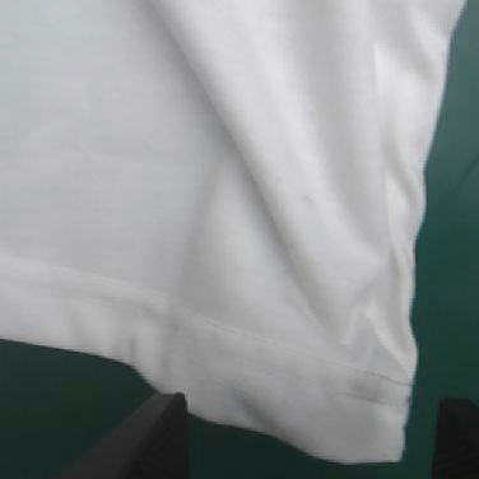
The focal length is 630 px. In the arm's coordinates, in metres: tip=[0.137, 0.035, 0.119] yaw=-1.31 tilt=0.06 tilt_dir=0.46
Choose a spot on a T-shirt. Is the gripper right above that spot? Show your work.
T-shirt: pixel (171, 187)
Going straight down, the gripper lands at: (312, 364)
Gap right in the image: about -0.035 m
Gap up in the image: about 0.041 m
Image right, in the arm's axes = (cos(yaw), sin(yaw)) = (cos(-1.31), sin(-1.31)) = (0.258, -0.966)
Image up, in the arm's axes = (-sin(yaw), cos(yaw)) = (0.966, 0.258)
Move = gap right * image right + gap up * image up = -0.035 * (0.258, -0.966) + 0.041 * (0.966, 0.258) = (0.031, 0.044) m
Goal = tip + move = (0.137, 0.035) + (0.031, 0.044) = (0.168, 0.079) m
Distance to move = sqrt(0.031^2 + 0.044^2) = 0.054 m
Lined up (within 0.02 m)? 0.054 >= 0.02, so no
